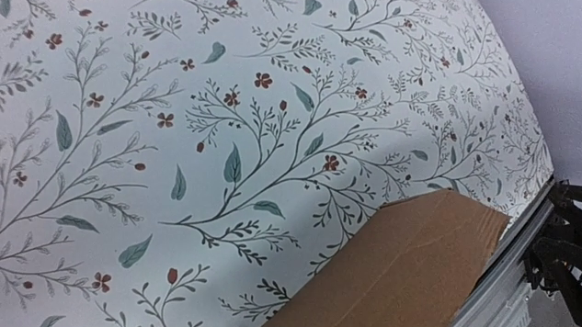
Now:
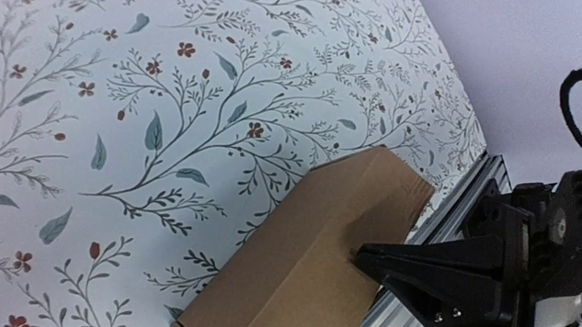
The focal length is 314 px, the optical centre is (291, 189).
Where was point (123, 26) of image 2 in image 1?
[200, 55]
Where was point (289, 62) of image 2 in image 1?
[364, 92]
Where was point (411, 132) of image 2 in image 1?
[481, 161]
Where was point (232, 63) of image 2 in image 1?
[308, 94]
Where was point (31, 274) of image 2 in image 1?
[109, 294]
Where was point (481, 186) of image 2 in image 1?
[546, 213]
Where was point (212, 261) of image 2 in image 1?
[284, 290]
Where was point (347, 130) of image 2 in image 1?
[419, 161]
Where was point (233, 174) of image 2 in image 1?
[308, 206]
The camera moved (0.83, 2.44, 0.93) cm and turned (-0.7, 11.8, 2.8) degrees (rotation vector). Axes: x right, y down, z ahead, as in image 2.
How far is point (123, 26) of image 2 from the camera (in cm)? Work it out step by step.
In image 1: (200, 55)
Lens distortion: too large to triangulate
Depth ~ 21.6 cm
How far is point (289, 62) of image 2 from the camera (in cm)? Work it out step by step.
In image 1: (364, 92)
Lens distortion: too large to triangulate
Depth ~ 30.8 cm
